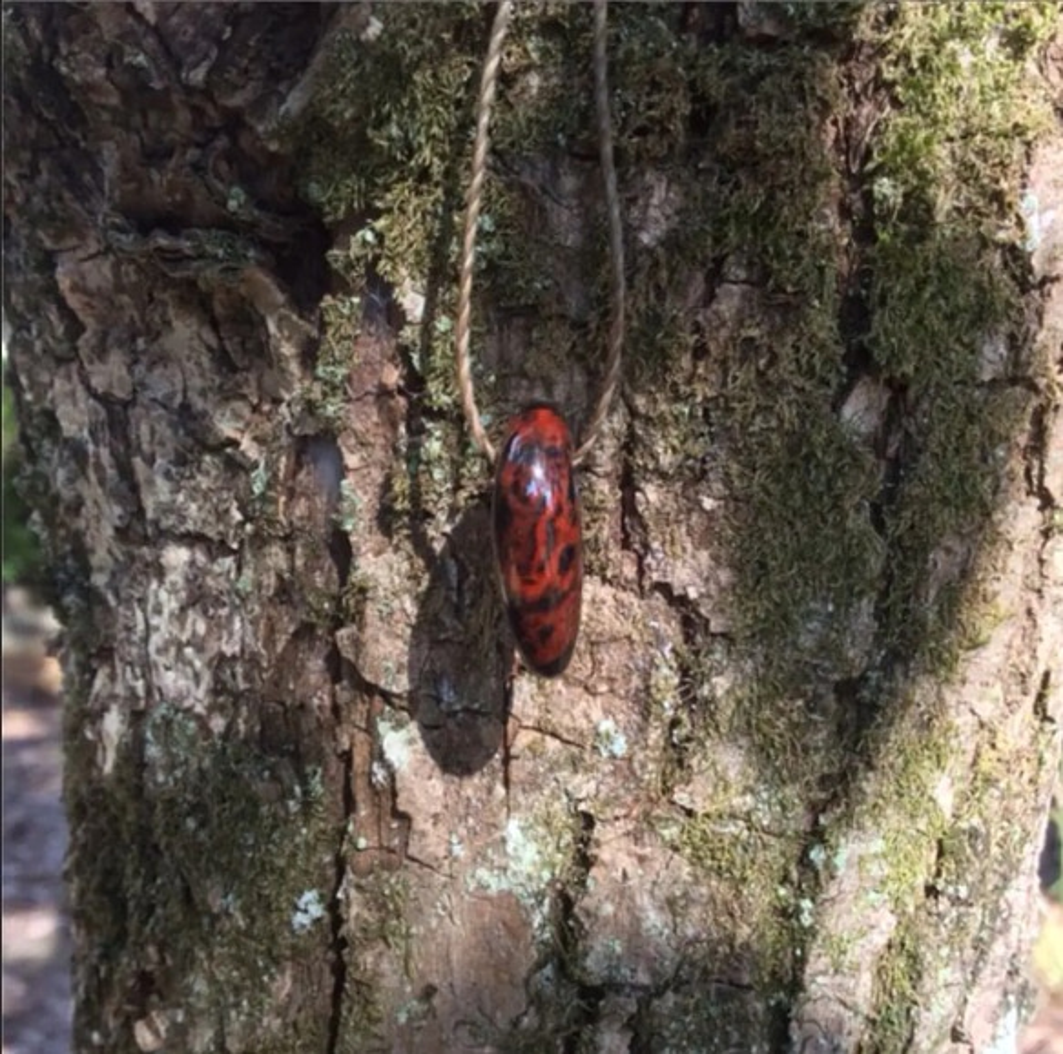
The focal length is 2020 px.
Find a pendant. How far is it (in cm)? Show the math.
Position in the image: (540, 538)
Opposite edges: (533, 403), (547, 673)
Size in the image = sqrt((547 - 533)^2 + (673 - 403)^2) = 270 px
True size: about 4.4 cm
Depth = focal length * true size / size in the image = 2020 * 4.4 / 270 = 32.9 cm
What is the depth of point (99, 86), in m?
0.350
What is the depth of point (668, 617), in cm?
34.1
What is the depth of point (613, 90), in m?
0.326
